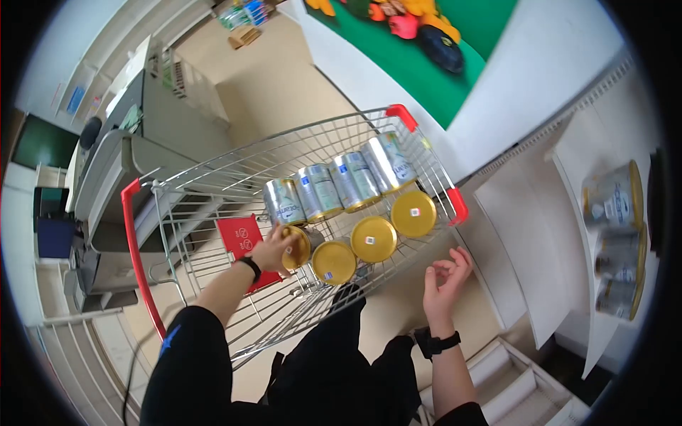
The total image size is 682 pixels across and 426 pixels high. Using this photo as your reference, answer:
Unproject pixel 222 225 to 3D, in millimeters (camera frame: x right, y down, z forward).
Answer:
(-307, 66, 553)

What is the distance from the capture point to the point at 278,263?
52.6 cm

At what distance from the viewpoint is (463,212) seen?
0.470m

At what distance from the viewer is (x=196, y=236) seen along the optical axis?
3.689 feet

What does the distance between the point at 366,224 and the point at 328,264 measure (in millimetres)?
153

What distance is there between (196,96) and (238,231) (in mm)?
1116

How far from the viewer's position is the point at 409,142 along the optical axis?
601 millimetres

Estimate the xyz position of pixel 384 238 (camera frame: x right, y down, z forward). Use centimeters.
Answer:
(13.9, 9.9, 56.3)

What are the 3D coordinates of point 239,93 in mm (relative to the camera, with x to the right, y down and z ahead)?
(-781, -909, 1547)

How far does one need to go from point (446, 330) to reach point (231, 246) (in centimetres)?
55.4

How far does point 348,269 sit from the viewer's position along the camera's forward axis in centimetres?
57.2

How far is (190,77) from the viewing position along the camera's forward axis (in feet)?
3.680

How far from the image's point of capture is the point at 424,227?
0.553 metres

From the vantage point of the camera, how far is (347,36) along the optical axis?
2.189 ft

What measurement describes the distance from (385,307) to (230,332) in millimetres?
806

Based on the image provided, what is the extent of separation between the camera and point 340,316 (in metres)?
0.642
